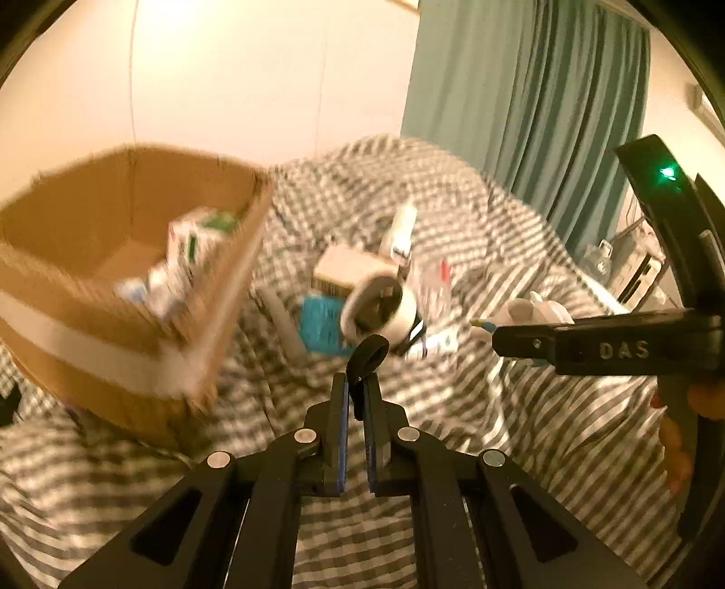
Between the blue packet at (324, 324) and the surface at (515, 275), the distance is 0.281 meters.
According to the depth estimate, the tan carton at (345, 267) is 0.364 meters from the camera.
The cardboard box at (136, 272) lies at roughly 0.285 meters from the camera.
